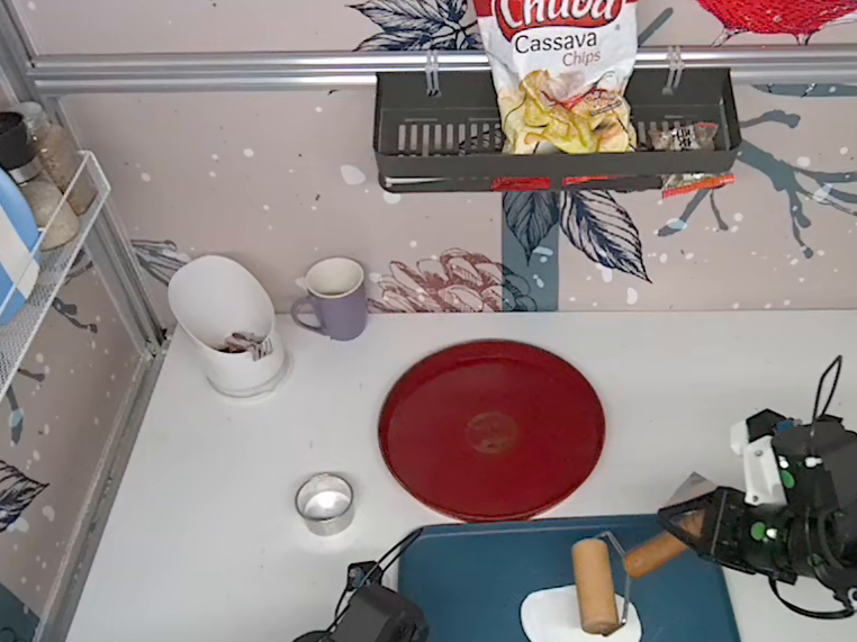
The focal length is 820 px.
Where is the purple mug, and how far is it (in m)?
(331, 299), 1.162 m
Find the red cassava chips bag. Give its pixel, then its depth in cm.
(558, 5), 81.2 cm
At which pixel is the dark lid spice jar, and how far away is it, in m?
(12, 139), 0.804 m
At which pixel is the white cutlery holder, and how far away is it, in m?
(225, 310), 1.110 m
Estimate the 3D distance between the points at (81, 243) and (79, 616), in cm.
42.9
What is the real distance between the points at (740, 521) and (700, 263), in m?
0.604
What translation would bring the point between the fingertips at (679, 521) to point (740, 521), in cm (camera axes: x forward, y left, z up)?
-9.9, -3.2, 1.5
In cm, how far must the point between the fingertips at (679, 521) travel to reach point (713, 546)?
11.3
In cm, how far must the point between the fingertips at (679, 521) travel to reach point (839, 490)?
22.7
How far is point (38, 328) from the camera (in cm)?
80.1
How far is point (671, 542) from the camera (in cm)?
79.5
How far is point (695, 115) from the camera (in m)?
0.968
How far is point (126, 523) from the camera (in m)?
1.044
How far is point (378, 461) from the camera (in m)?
1.068
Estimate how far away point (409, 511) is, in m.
1.029
